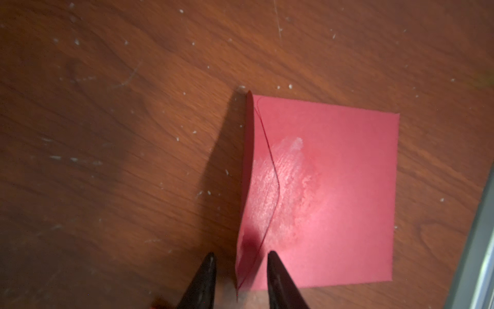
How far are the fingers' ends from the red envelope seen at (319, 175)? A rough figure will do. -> About 6 centimetres
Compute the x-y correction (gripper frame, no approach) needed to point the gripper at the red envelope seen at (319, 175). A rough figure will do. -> 5 centimetres to the right, 3 centimetres up
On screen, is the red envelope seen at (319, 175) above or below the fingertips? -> Above
